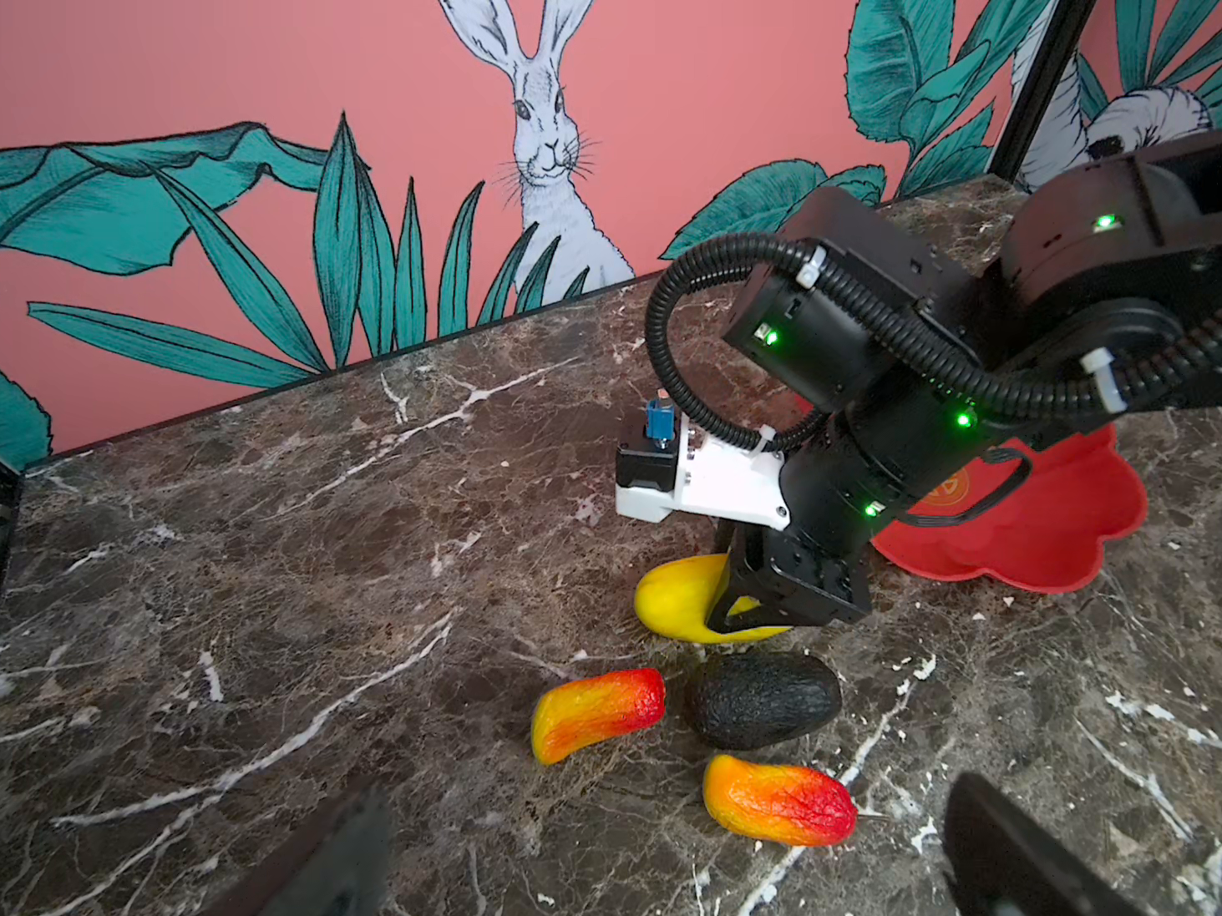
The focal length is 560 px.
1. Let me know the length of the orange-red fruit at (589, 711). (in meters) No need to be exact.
I make the orange-red fruit at (589, 711) about 0.08 m.
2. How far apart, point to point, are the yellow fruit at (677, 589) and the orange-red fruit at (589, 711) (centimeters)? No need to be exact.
approx 8 cm
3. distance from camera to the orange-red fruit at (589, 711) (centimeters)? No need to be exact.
I'd say 32 cm.
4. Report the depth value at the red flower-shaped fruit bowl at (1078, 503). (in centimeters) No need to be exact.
The depth is 41 cm.
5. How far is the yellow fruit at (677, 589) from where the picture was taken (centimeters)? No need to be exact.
The camera is 35 cm from the yellow fruit at (677, 589).
